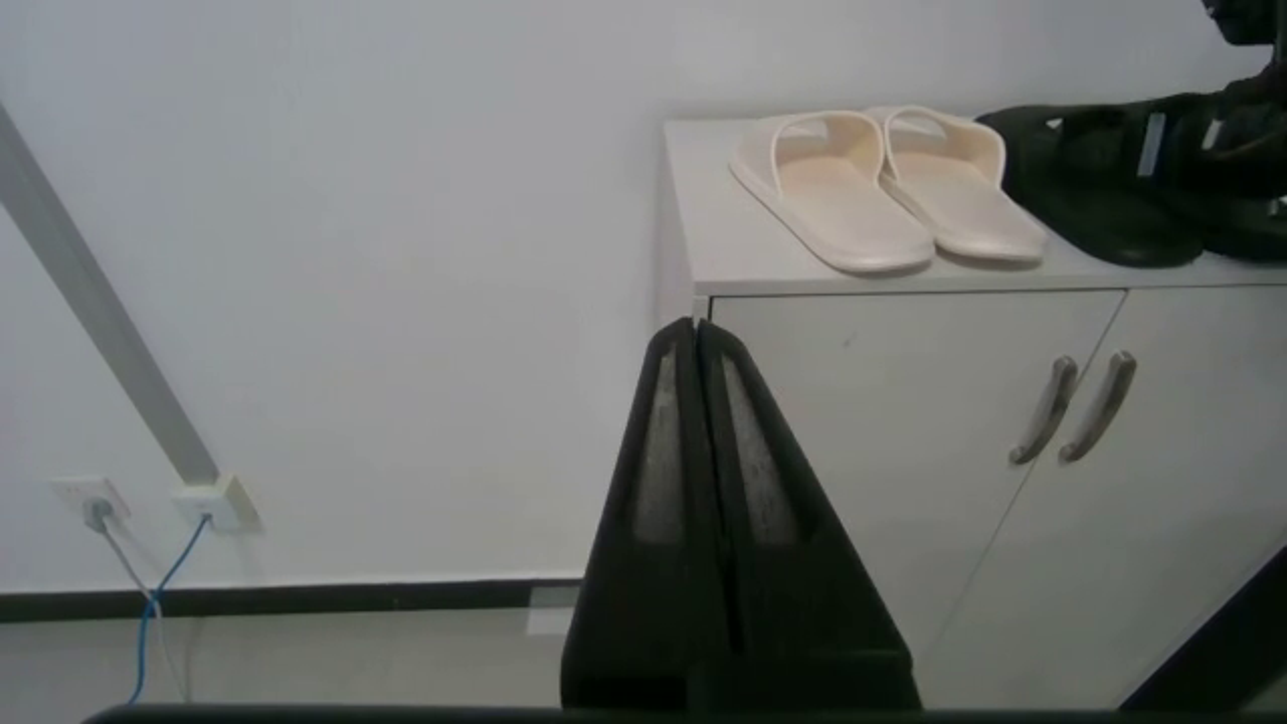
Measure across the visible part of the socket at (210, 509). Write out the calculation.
Physical size ≈ 6.8 cm
Opposite edges: (185, 516), (249, 499)
Apparent size = √((249 − 185)² + (516 − 499)²) = 66 px
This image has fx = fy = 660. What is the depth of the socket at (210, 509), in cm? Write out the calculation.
Depth = focal length × physical size / apparent size = 660 × 6.8 / 66 = 68.0 cm
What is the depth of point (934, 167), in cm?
37.5
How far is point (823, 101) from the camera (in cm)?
49.4
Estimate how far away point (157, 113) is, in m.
0.468
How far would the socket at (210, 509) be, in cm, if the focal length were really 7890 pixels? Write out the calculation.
Depth = focal length × physical size / apparent size = 7890 × 6.8 / 66 = 812.9 cm
